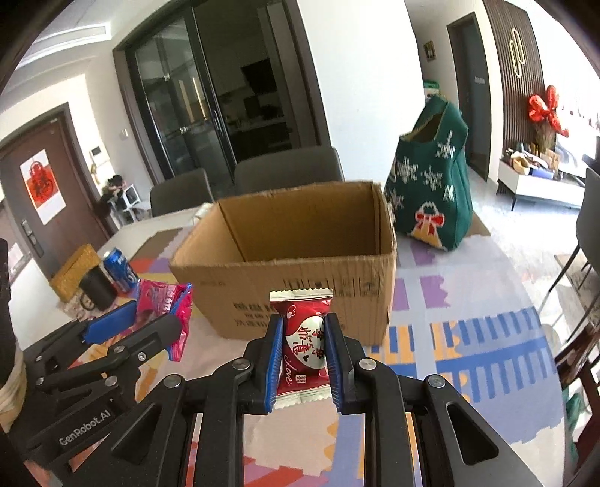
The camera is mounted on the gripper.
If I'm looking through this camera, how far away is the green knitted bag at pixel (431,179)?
302 mm
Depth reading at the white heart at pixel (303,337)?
108 mm
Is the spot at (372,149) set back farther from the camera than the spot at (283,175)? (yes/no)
yes
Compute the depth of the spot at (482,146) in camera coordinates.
2037 mm
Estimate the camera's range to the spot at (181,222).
725 mm
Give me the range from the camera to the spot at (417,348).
244 mm
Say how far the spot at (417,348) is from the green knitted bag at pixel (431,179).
246 mm
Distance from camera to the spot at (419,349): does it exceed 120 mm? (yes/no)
yes
